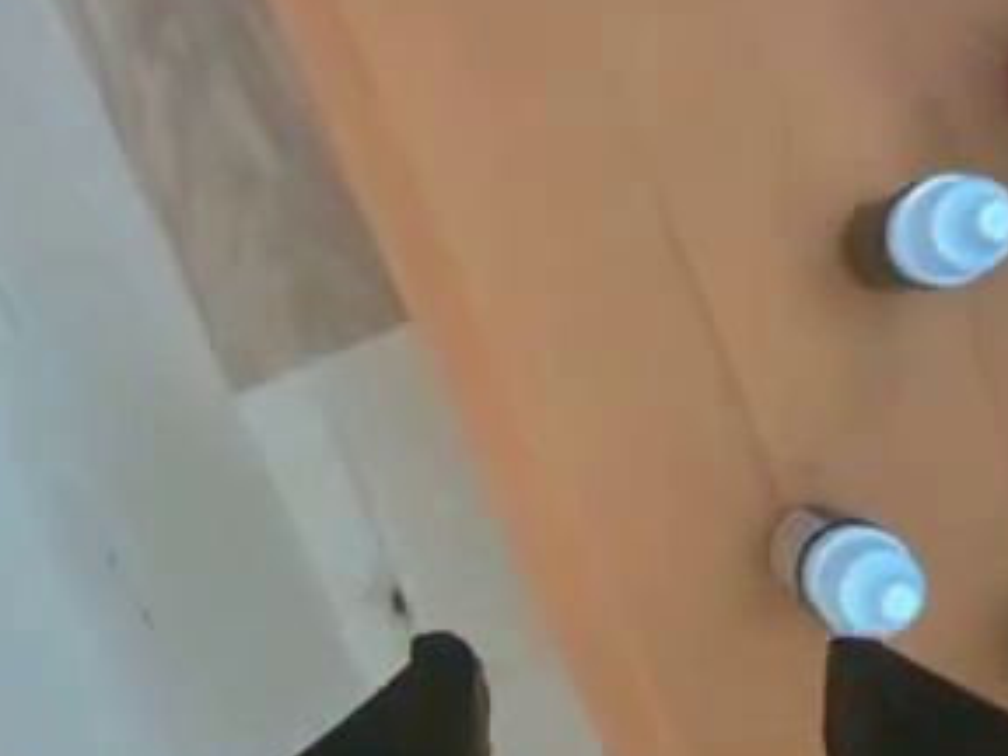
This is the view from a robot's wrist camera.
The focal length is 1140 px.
1. Let me check the distance from the white cap at pixel (953, 215) to the small bottle at pixel (845, 565). In cm, please.
5.8 centimetres
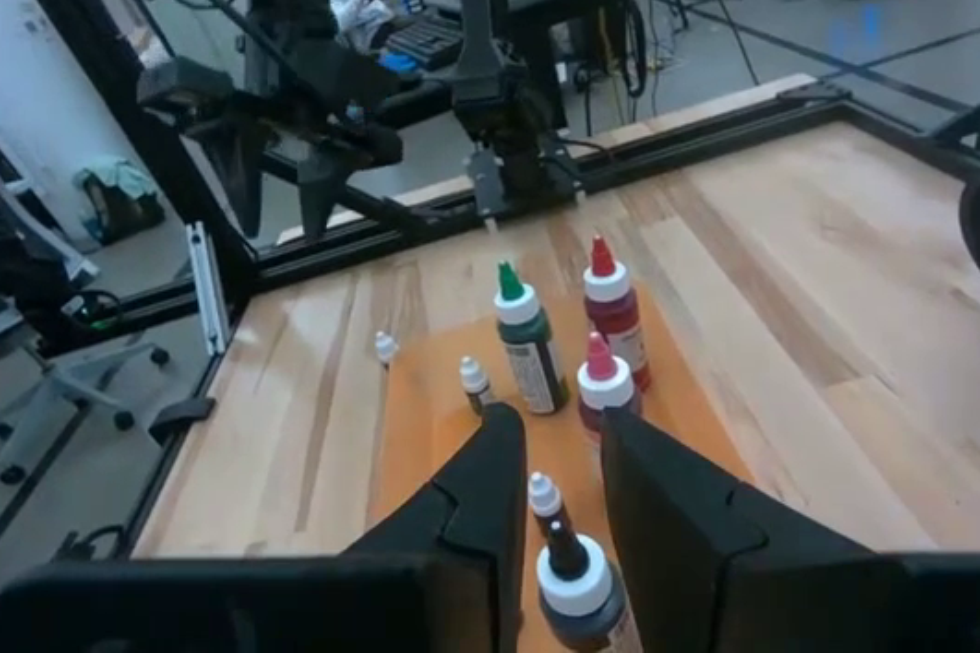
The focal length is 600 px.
2. Let me check the distance from the red-topped bottle at pixel (611, 305) to the white cap at pixel (574, 596). In cm, please.
20.0 centimetres
